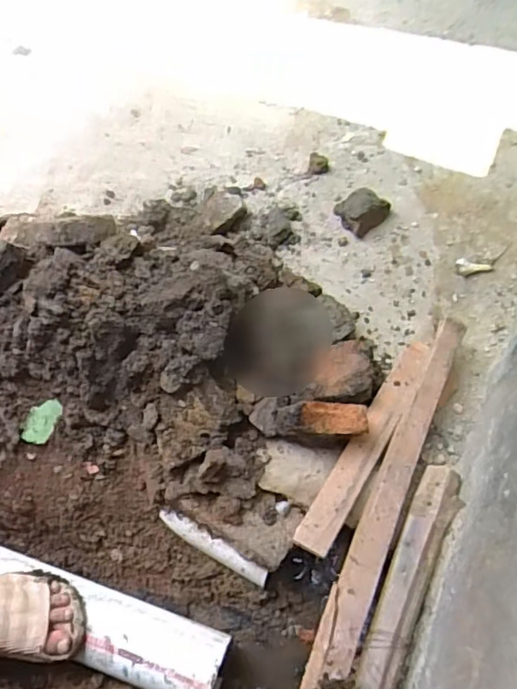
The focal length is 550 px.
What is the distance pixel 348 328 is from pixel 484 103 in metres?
0.98

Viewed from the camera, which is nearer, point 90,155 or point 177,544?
point 177,544

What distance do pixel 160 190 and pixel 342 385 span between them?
635 millimetres

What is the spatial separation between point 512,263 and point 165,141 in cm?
84.7

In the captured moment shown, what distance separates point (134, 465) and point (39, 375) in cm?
22.7

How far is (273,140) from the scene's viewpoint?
1350 mm

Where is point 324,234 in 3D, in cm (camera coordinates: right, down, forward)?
(14.3, -24.0, 119.8)

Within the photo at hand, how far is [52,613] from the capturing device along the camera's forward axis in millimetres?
879

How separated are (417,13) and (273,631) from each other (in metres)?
1.65

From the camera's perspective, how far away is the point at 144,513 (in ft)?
3.27

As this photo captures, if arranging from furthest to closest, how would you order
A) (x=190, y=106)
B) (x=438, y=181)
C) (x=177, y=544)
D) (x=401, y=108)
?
1. (x=401, y=108)
2. (x=190, y=106)
3. (x=438, y=181)
4. (x=177, y=544)

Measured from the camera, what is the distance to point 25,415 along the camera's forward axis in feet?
3.20

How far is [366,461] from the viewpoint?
2.901 feet

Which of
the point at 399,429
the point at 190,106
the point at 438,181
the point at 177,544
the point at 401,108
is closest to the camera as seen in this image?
the point at 399,429

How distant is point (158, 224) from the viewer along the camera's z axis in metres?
1.17

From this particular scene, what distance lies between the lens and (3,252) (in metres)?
0.97

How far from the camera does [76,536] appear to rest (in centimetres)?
103.2

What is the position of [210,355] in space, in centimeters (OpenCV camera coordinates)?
(-7.7, 1.8, 89.1)

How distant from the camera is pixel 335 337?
1.02 metres

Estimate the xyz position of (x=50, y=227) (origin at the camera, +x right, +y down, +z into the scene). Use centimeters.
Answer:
(-37.6, -21.2, 99.7)

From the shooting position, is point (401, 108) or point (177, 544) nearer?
point (177, 544)

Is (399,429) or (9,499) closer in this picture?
(399,429)

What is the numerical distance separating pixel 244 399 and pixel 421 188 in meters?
0.66
